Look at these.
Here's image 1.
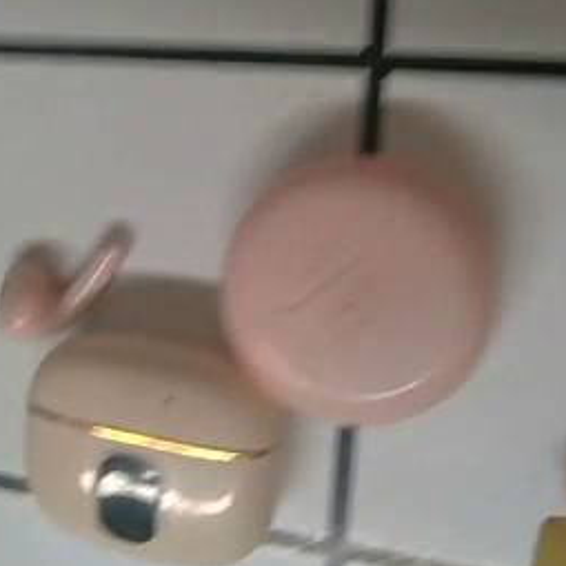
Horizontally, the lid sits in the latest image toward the left.
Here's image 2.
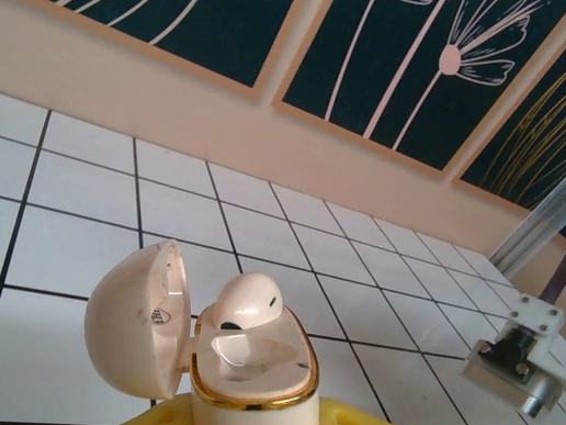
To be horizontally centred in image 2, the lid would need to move right.
